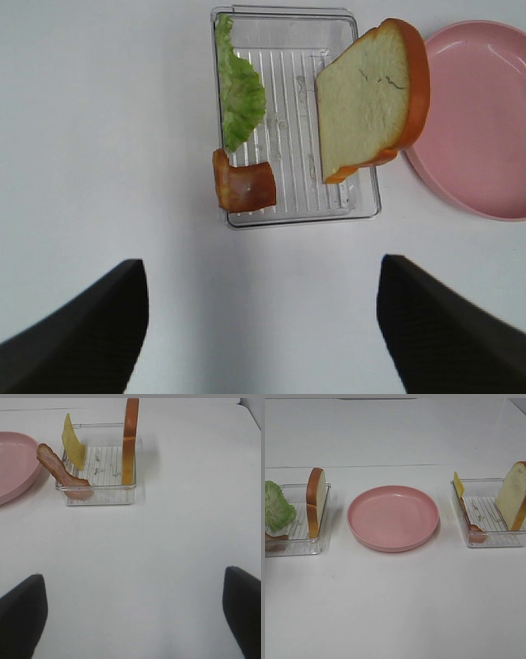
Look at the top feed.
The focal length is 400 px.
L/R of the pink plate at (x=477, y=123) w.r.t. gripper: Right.
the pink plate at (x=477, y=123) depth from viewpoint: 43.2 centimetres.
